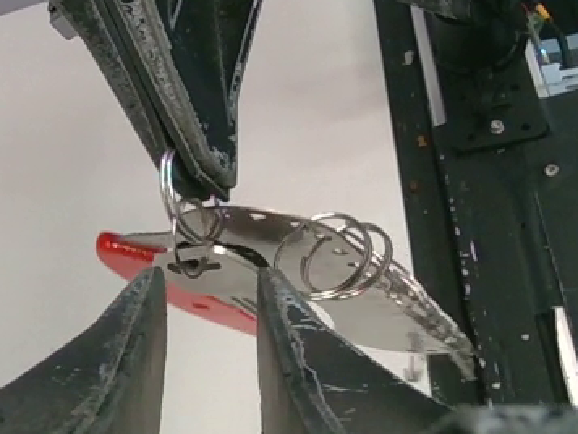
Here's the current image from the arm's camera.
* **closer to camera (the point at (x=46, y=415) vs the point at (x=198, y=216)):** point at (x=46, y=415)
* **closer to camera (the point at (x=97, y=21) vs the point at (x=33, y=63)):** point at (x=97, y=21)
* **closer to camera (the point at (x=0, y=276) vs the point at (x=518, y=112)):** point at (x=518, y=112)
* **measured distance the point at (x=97, y=21) to the point at (x=518, y=112) (centimeters):** 46.5
* **the point at (x=46, y=415) to the point at (x=198, y=216) dist (centimeters):** 9.0
